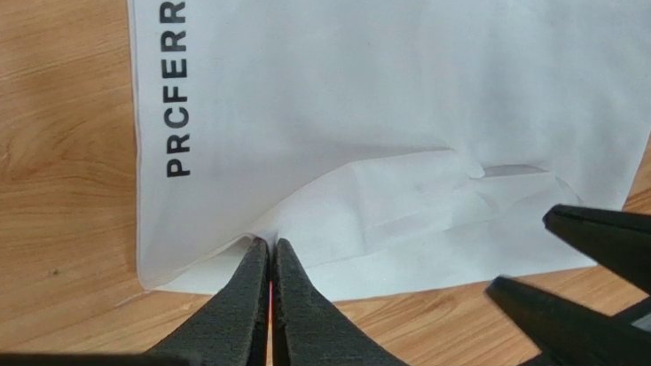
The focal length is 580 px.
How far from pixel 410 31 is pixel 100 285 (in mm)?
137

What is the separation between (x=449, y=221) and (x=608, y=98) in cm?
9.2

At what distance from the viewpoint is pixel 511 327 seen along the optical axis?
11.21 inches

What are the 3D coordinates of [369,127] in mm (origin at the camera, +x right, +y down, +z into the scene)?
(15, -20, 210)

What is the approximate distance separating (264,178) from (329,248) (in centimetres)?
3.6

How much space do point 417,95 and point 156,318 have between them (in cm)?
12.3

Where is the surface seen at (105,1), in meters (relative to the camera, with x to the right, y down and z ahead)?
(-0.062, -0.051, 0.157)

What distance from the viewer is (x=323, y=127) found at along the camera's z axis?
20.2 centimetres

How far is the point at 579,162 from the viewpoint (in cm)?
26.5

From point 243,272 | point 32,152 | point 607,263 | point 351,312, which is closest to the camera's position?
point 243,272

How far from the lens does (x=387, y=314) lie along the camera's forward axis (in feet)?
0.807

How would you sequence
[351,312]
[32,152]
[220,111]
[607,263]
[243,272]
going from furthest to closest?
[351,312]
[607,263]
[220,111]
[32,152]
[243,272]

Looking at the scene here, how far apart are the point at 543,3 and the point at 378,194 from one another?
99 millimetres

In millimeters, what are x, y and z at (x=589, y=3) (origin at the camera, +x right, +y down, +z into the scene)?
(105, -72, 239)

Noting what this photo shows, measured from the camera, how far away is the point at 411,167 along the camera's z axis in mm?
221

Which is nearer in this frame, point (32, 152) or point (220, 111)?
point (32, 152)

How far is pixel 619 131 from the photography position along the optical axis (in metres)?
0.267

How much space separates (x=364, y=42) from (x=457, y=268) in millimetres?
108

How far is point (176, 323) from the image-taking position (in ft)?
0.661

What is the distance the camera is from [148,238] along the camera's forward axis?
0.186 m

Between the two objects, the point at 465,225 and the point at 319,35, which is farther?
the point at 465,225

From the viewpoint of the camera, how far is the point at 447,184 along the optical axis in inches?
9.08
